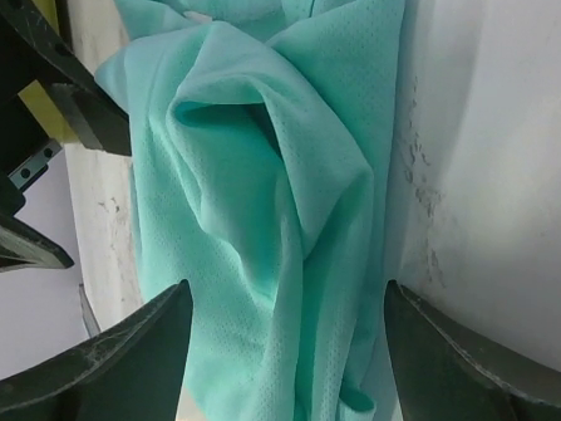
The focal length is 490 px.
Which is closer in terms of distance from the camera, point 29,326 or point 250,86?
point 250,86

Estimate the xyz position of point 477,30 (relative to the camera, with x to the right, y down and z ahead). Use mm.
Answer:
(45, -41, 112)

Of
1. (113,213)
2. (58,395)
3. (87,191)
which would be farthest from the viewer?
(87,191)

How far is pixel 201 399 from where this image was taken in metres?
0.189

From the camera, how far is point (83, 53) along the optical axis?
0.527 metres

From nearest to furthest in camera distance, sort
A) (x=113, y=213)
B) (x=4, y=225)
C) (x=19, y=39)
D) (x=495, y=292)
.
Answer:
(x=495, y=292), (x=4, y=225), (x=19, y=39), (x=113, y=213)

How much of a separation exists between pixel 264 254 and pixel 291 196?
1.9cm

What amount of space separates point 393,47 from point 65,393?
0.363 feet

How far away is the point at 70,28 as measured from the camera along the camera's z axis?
0.566 metres

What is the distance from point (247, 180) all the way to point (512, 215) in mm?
68

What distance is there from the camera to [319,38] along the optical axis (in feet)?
0.443

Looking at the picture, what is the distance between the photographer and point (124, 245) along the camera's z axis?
50.9 cm

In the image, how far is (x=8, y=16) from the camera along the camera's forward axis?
0.266m

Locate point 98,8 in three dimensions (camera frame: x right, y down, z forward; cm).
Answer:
(-15.8, -17.6, 43.6)

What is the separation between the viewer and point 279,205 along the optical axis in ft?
0.456

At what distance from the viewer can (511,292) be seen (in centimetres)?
11.5

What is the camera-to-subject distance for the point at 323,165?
0.128 metres

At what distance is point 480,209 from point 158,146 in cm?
10.3

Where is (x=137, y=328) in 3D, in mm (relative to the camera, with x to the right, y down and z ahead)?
(-31, 26, 107)

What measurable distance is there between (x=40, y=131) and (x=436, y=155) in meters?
0.269

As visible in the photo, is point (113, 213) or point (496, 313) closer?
point (496, 313)

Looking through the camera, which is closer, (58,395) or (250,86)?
(58,395)

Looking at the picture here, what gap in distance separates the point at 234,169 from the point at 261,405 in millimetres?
74
